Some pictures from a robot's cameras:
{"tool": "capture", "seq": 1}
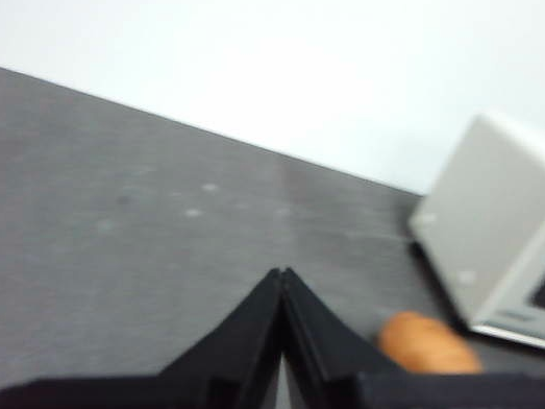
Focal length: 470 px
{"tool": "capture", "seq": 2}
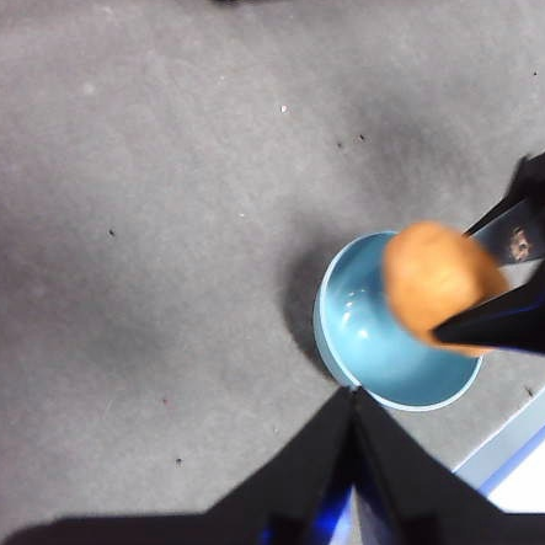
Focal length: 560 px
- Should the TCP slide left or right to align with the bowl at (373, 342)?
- right
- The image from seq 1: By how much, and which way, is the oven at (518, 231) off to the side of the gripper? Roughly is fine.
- 229 mm to the right
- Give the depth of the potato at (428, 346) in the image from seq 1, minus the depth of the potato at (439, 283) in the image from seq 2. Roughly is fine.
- 116 mm
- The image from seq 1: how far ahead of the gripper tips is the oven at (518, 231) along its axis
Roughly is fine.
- 313 mm
